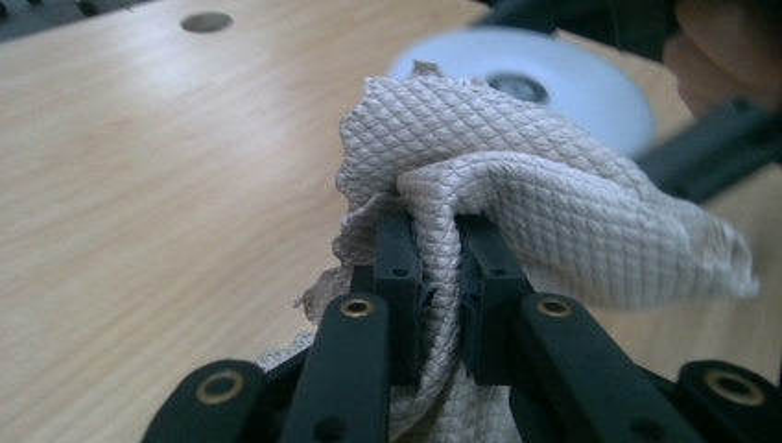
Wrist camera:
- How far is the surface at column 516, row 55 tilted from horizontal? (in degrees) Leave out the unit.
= 8
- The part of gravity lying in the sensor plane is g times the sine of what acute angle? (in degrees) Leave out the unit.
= 41
